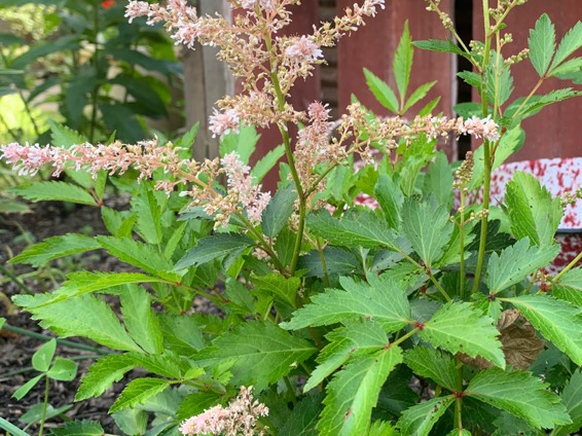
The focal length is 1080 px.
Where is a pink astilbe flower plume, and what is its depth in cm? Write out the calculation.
Position in the image: (229, 420)
Endpoints: (179, 430), (267, 411)
Apparent size = √((267 − 179)² + (430 − 411)²) = 90 px
Real size ≈ 5.2 cm
Depth = focal length × real size / apparent size = 1080 × 5.2 / 90 = 62.4 cm
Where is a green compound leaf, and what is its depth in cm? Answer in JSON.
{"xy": [346, 415], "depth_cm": 56.3}
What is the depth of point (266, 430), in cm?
66.1
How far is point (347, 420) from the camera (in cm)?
56.1
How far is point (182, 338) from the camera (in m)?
0.681
